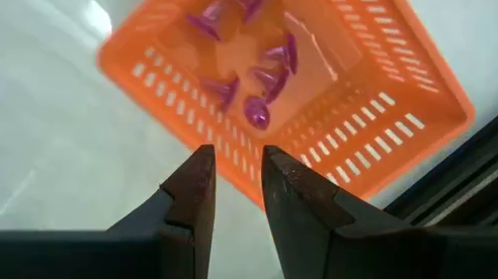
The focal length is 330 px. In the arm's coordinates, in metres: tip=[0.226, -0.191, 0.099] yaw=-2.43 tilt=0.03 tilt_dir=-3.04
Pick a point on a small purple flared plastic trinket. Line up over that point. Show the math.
Small purple flared plastic trinket: pixel (255, 109)
Where the gripper would land: (229, 79)
Offset right in the image ≈ 0.017 m
Offset up in the image ≈ -0.021 m
Image right, in the arm's axes = (cos(yaw), sin(yaw)) = (cos(-2.43), sin(-2.43)) = (-0.757, -0.653)
Image up, in the arm's axes = (-sin(yaw), cos(yaw)) = (0.653, -0.757)
Move = offset right × image right + offset up × image up = 0.017 × (-0.757, -0.653) + (-0.021) × (0.653, -0.757) = (-0.027, 0.005) m
Goal = tip + move = (0.226, -0.191) + (-0.027, 0.005) = (0.199, -0.186) m
Length of the move = √((-0.027)² + 0.005²) = 0.027 m
Already lined up (within 0.02 m)? 0.027 ≥ 0.02, so no
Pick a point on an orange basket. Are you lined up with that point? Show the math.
Orange basket: pixel (370, 106)
Where the gripper would land: (229, 79)
Offset right in the image ≈ 0.091 m
Offset up in the image ≈ -0.019 m
Image right, in the arm's axes = (cos(yaw), sin(yaw)) = (cos(-2.43), sin(-2.43)) = (-0.757, -0.653)
Image up, in the arm's axes = (-sin(yaw), cos(yaw)) = (0.653, -0.757)
Move = offset right × image right + offset up × image up = 0.091 × (-0.757, -0.653) + (-0.019) × (0.653, -0.757) = (-0.081, -0.045) m
Goal = tip + move = (0.226, -0.191) + (-0.081, -0.045) = (0.145, -0.236) m
Length of the move = √((-0.081)² + (-0.045)²) = 0.093 m
Lined up (within 0.02 m)? 0.093 ≥ 0.02, so no
